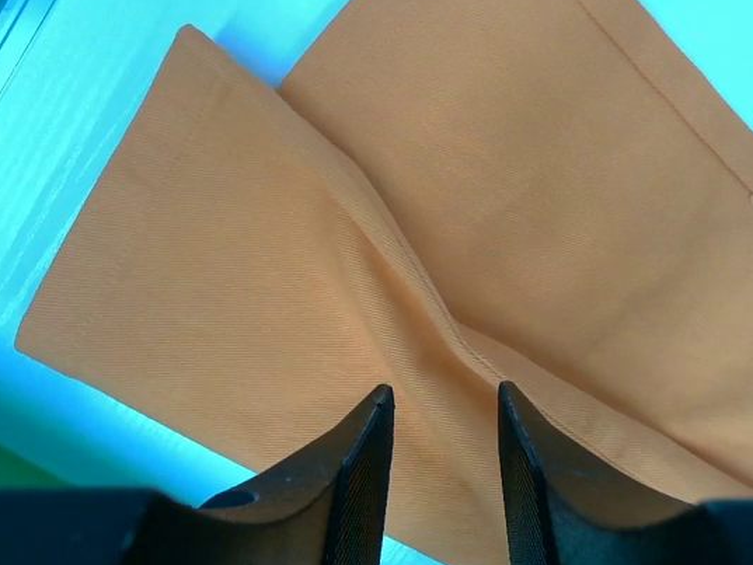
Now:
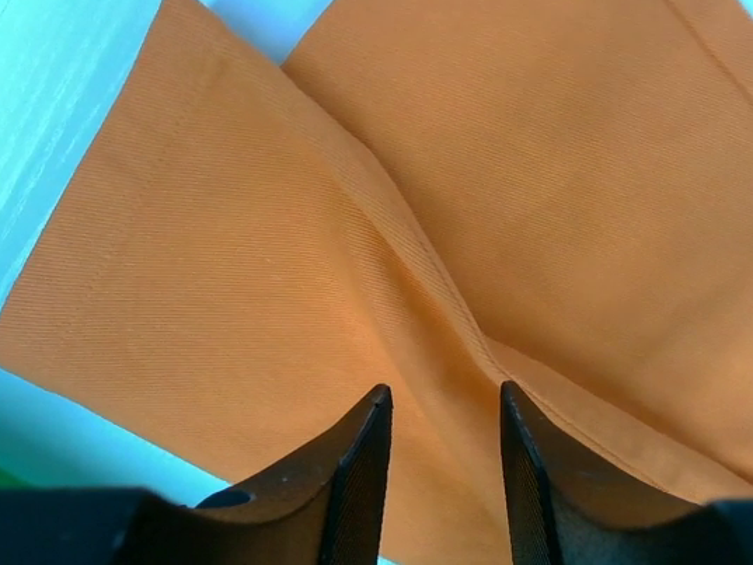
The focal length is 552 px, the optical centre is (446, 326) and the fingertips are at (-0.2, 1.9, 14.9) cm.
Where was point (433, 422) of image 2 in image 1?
[414, 401]
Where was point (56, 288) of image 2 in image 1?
[79, 283]
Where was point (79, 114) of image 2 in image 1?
[97, 134]
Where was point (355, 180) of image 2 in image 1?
[342, 187]
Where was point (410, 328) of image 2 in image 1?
[391, 317]
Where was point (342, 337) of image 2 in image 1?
[332, 326]
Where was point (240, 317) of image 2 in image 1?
[241, 309]
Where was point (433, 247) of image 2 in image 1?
[411, 246]
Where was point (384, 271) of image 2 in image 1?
[369, 267]
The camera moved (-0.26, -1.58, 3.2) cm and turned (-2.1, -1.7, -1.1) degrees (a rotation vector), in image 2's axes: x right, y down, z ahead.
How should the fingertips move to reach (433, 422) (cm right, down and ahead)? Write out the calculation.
In image 1: (414, 401)
Lens distortion: small
Without the rotation = (414, 401) rotated by (2.1, 1.7, 1.1) degrees = (429, 380)
Parallax in y = 380 - 422 = -42 px
Pixels from centre = 380 - 326 = 54 px
Depth = (focal length × move down - pixels from centre × move ahead) / parallax = (552 × (-1.58) - 54 × 3.2) / (-42) = (-872.16 - 172.8) / (-42) = -1044.96 / (-42) = 24.9 cm
Right of the camera = (x - centre x) × depth / focal length = (433 - 446) × 24.9 / 552 = -0.6 cm
Down from the camera = (y - centre y) × depth / focal length = (422 - 326) × 24.9 / 552 = 4.3 cm
From the fingertips = (right, down, depth) - fingertips = (-0.6, 4.3, 24.9) - (-0.2, 1.9, 14.9) = (-0.4, 2.4, 10.0) cm
Between the fingers? no
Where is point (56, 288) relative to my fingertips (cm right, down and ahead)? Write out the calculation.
In image 1: (79, 283)
Lens distortion: small
Without the rotation = (79, 283) rotated by (2.1, 1.7, 1.1) degrees = (102, 257)
Parallax in x = 102 - 56 = 46 px
Pixels from centre = 102 - 446 = -344 px
Depth = (focal length × move right - pixels from centre × move ahead) / parallax = (552 × (-0.26) - (-344) × 3.2) / 46 = (-143.52 - (-1100.8)) / 46 = 957.28 / 46 = 20.8 cm
Right of the camera ≈ -14.9 cm
Down from the camera ≈ -1.5 cm
From the fingertips = (right, down, depth) - fingertips = (-14.9, -1.5, 20.8) - (-0.2, 1.9, 14.9) = (-14.7, -3.4, 5.9) cm
Between the fingers? no
